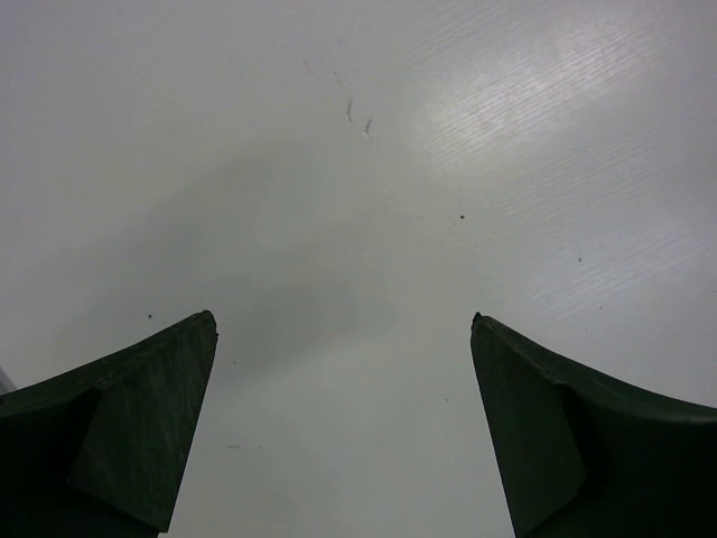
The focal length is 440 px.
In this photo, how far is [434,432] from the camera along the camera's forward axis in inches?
14.46

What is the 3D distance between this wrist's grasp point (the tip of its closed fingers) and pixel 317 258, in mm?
186

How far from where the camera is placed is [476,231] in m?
0.324

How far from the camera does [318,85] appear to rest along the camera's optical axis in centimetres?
29.7

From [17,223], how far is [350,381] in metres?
0.281

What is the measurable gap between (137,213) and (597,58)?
0.343 metres

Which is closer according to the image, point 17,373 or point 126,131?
point 126,131

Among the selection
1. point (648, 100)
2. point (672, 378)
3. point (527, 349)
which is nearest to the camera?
point (527, 349)

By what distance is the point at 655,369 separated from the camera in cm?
35.0

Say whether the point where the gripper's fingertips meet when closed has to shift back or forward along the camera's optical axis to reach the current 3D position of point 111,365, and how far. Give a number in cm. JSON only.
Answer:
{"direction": "back", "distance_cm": 5.3}

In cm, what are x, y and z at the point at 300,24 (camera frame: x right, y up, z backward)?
(-4.1, 16.3, -29.0)

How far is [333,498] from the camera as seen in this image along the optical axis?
0.386 metres

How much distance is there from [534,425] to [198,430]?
0.341 metres

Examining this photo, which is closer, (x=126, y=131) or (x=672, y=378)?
(x=126, y=131)

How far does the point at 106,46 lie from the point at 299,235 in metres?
0.183

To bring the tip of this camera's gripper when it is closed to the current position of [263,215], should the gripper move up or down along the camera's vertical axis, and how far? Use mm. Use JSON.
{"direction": "up", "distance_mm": 58}

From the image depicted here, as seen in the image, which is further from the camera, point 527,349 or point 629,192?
point 629,192

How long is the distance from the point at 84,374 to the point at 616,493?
10.1 cm

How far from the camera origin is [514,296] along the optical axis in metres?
0.336

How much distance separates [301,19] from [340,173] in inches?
4.06

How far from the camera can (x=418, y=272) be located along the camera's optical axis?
13.10 inches

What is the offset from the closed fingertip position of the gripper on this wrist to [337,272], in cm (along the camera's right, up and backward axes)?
(-1.2, 1.6, -18.5)

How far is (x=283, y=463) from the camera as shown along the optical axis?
0.378 m

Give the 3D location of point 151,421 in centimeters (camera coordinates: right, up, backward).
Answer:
(-5.0, -3.6, -10.4)

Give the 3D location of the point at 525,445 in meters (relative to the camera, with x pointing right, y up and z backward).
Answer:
(0.038, -0.041, -0.101)

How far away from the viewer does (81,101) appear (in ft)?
1.002

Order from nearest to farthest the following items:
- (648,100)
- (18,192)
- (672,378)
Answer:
(648,100) → (18,192) → (672,378)
